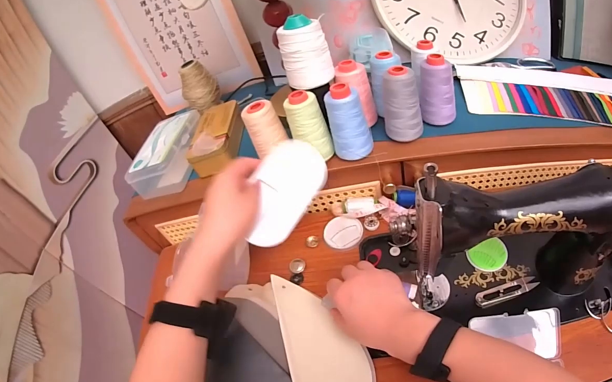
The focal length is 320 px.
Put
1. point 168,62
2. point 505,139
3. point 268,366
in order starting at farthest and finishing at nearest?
point 168,62 → point 505,139 → point 268,366

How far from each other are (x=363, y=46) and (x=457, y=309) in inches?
18.84

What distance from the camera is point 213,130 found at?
0.538 m

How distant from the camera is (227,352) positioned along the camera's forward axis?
33.9cm

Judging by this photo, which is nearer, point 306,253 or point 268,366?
point 268,366

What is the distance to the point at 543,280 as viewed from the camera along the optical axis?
1.105ft

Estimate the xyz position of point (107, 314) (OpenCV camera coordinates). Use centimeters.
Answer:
(-71.7, 39.8, 91.2)

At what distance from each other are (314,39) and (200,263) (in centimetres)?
30.2

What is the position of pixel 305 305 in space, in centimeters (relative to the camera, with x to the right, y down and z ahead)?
(-0.1, 15.1, 40.3)

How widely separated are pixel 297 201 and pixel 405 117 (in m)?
0.192

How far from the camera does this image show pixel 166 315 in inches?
10.40

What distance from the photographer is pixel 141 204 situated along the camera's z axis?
55.9 cm

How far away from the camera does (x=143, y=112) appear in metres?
0.820

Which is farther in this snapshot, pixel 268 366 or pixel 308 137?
pixel 308 137

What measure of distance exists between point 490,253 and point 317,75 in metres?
0.345

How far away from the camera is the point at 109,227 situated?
0.906 meters

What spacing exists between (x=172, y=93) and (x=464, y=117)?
26.96 inches

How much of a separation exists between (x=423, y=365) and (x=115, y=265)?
1.015 meters

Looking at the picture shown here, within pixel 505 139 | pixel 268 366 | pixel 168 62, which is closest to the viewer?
pixel 268 366

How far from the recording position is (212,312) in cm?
29.6

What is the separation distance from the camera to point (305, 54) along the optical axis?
390 millimetres

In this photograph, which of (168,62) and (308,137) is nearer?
(308,137)

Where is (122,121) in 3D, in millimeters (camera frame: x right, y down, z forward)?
(-548, -233, 837)
